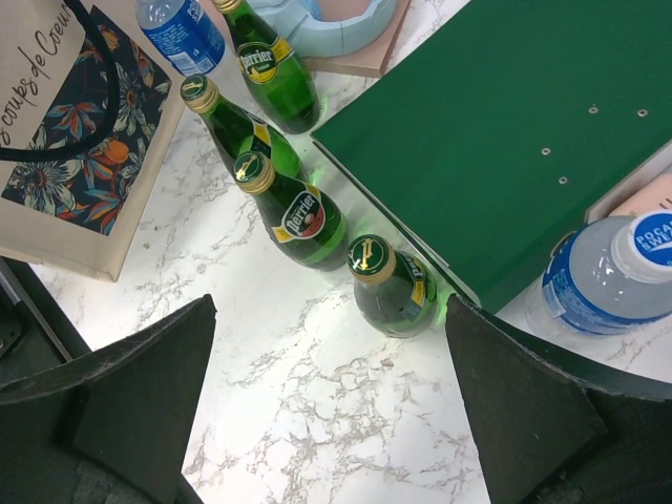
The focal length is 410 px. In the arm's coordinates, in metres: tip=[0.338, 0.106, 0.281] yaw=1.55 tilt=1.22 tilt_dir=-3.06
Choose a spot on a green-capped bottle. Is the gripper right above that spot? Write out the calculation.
Green-capped bottle: at (278, 81)
Where the gripper would land: (405, 363)
Gap right in the image ~ -0.101 m
Gap up in the image ~ 0.277 m
Image right, in the arm's axes = (cos(yaw), sin(yaw)) = (cos(1.55), sin(1.55)) = (0.021, 1.000)
Image up, in the arm's axes = (-sin(yaw), cos(yaw)) = (-1.000, 0.021)
Move = gap right * image right + gap up * image up = -0.101 * (0.021, 1.000) + 0.277 * (-1.000, 0.021) = (-0.279, -0.095) m
Target = tip + move = (0.338, 0.106) + (-0.279, -0.095) = (0.059, 0.011) m
Distance to move = sqrt((-0.279)**2 + (-0.095)**2) = 0.295 m
Lined up (within 0.02 m)? 0.295 >= 0.02, so no
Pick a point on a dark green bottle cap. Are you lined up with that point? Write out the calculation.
Dark green bottle cap: at (200, 91)
Where the gripper would land: (405, 363)
Gap right in the image ~ -0.125 m
Gap up in the image ~ 0.193 m
Image right, in the arm's axes = (cos(yaw), sin(yaw)) = (cos(1.55), sin(1.55)) = (0.021, 1.000)
Image up, in the arm's axes = (-sin(yaw), cos(yaw)) = (-1.000, 0.021)
Move = gap right * image right + gap up * image up = -0.125 * (0.021, 1.000) + 0.193 * (-1.000, 0.021) = (-0.196, -0.121) m
Target = tip + move = (0.338, 0.106) + (-0.196, -0.121) = (0.142, -0.015) m
Distance to move = sqrt((-0.196)**2 + (-0.121)**2) = 0.230 m
Lined up (within 0.02 m)? 0.230 >= 0.02, so no
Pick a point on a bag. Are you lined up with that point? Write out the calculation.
Bag: at (89, 112)
Where the gripper would land: (405, 363)
Gap right in the image ~ -0.318 m
Gap up in the image ~ 0.269 m
Image right, in the arm's axes = (cos(yaw), sin(yaw)) = (cos(1.55), sin(1.55)) = (0.021, 1.000)
Image up, in the arm's axes = (-sin(yaw), cos(yaw)) = (-1.000, 0.021)
Move = gap right * image right + gap up * image up = -0.318 * (0.021, 1.000) + 0.269 * (-1.000, 0.021) = (-0.276, -0.312) m
Target = tip + move = (0.338, 0.106) + (-0.276, -0.312) = (0.062, -0.206) m
Distance to move = sqrt((-0.276)**2 + (-0.312)**2) = 0.417 m
Lined up (within 0.02 m)? 0.417 >= 0.02, so no
